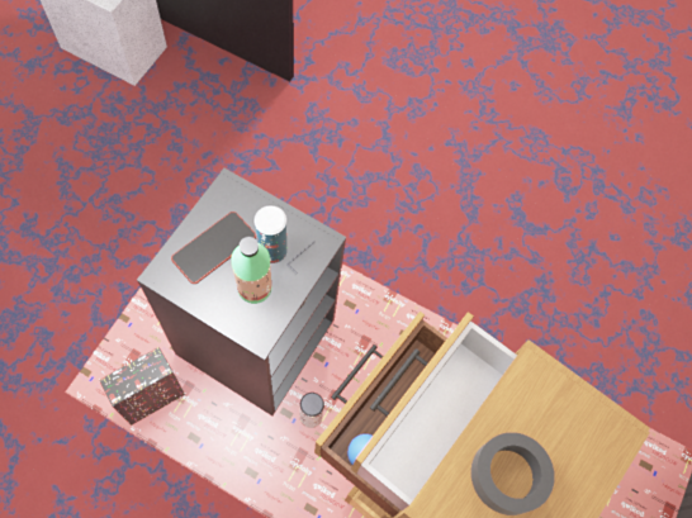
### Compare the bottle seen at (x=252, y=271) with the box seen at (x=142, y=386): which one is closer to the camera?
the bottle

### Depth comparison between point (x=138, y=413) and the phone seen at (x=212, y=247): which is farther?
I'd go with point (x=138, y=413).

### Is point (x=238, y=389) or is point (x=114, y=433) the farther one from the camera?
Point (x=114, y=433) lies farther out.

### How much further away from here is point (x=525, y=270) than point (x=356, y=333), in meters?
Close to 0.97m.

